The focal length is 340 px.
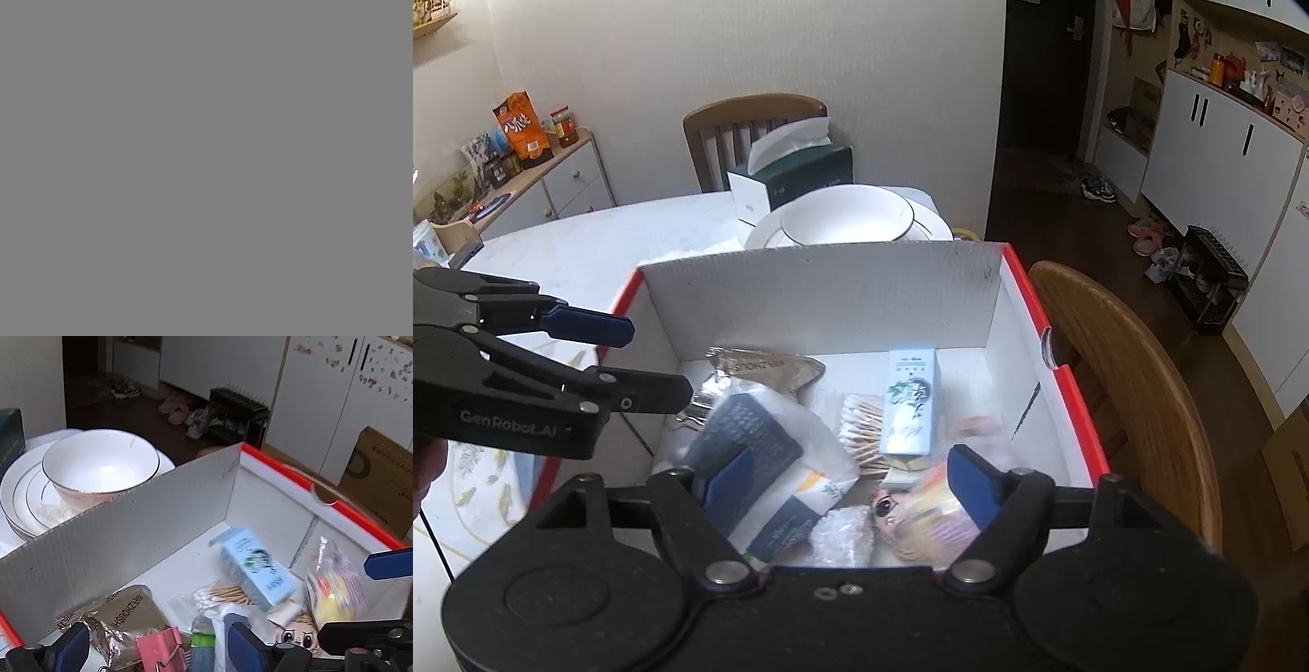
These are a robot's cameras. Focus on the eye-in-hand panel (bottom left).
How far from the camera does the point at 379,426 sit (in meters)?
1.553

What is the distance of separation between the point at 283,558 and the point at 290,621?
10.3 cm

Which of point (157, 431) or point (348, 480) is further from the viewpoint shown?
point (157, 431)

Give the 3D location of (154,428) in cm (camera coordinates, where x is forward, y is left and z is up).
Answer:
(224.1, 34.3, 51.7)

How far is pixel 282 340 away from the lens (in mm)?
1743

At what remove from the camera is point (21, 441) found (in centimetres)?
44.5

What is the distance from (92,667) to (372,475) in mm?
1600

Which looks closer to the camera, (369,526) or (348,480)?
(369,526)

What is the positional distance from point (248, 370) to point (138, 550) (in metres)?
1.908

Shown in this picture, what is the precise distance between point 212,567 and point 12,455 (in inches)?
12.48

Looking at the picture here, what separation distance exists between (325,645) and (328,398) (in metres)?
1.777

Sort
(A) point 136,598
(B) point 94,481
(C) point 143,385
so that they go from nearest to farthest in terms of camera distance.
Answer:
(A) point 136,598, (B) point 94,481, (C) point 143,385

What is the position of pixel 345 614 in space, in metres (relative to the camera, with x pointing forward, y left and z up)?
(0.259, -0.119, -0.088)

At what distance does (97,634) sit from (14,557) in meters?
0.089

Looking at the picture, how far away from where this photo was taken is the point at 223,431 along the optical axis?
219.8 cm

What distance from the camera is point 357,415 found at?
5.307ft

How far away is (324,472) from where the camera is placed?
187.7 cm

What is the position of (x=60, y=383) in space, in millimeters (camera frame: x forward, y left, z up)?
(1142, 531, 471)

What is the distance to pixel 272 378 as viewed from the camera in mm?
1880

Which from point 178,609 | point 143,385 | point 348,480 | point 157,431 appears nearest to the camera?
point 178,609

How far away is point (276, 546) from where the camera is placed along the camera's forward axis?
1.216 feet

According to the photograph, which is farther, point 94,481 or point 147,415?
point 147,415

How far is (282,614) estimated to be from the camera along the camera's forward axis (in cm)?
27.3
